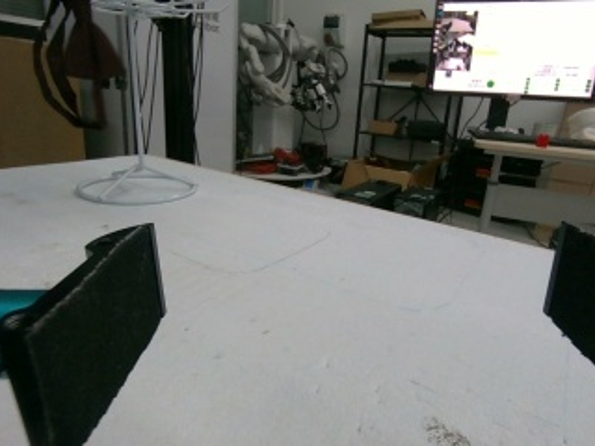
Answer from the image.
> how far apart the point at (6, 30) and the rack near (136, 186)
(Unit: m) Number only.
1.947
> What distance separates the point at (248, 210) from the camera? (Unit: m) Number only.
0.446
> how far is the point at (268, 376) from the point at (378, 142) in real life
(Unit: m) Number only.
3.437
